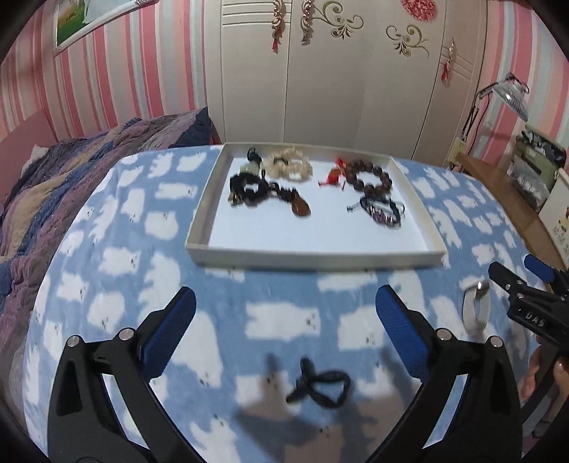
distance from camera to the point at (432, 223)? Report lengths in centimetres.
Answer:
27.2 cm.
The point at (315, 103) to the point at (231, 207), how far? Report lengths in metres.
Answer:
0.920 m.
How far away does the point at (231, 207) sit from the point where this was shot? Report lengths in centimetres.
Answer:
31.0 cm.
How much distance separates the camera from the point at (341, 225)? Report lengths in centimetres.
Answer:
30.2 cm.
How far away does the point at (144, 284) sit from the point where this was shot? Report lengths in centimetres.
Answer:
21.5 cm.
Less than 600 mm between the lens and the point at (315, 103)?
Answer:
No.
